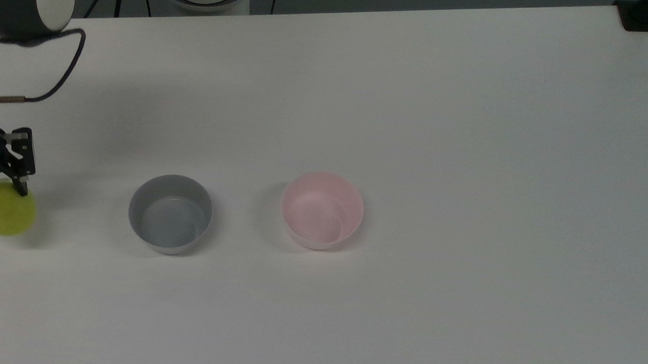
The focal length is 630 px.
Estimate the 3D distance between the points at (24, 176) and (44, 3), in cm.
28.5
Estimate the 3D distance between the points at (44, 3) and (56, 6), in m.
0.014
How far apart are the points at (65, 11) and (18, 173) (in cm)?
25.4
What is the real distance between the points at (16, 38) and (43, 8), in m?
0.056
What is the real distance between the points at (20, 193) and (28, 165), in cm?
6.4
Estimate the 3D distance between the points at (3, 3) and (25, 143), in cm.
20.4
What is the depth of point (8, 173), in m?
0.782
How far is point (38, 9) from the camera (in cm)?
58.0
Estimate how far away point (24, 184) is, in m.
0.814
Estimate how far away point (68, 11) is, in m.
0.611
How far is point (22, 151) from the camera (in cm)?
75.0
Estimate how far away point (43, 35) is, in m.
0.608
